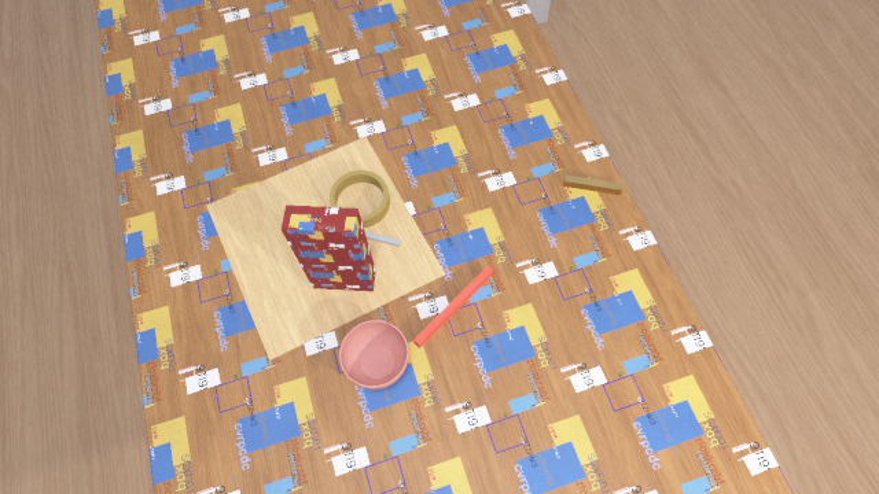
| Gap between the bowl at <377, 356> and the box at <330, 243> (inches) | 2.4 inches |
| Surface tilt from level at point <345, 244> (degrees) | 90° |
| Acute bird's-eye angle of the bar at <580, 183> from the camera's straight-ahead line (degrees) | 76° |
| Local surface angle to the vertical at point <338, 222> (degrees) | 90° |
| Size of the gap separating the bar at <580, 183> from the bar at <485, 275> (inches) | 7.6 inches |
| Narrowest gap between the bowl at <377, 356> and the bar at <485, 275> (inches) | 0.6 inches |
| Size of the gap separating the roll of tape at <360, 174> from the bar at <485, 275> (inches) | 7.0 inches |
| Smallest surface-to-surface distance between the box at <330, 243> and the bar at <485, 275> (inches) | 3.9 inches |
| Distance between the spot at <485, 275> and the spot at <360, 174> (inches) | 10.1 inches |
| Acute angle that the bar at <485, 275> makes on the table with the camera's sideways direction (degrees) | 46° |
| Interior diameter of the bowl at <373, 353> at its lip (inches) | 3.5 inches |
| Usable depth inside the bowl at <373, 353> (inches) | 1.7 inches |
